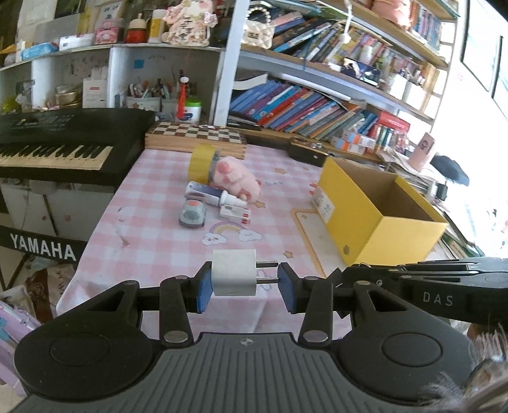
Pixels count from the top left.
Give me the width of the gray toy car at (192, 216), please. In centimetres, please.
4 cm.
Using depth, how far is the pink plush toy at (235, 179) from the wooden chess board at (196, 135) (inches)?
11 in.
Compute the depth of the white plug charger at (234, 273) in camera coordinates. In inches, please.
5 in.
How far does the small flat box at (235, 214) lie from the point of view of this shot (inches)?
17 in.
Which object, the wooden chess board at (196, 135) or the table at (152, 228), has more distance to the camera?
The wooden chess board.
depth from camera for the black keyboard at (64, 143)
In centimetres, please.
52 cm.
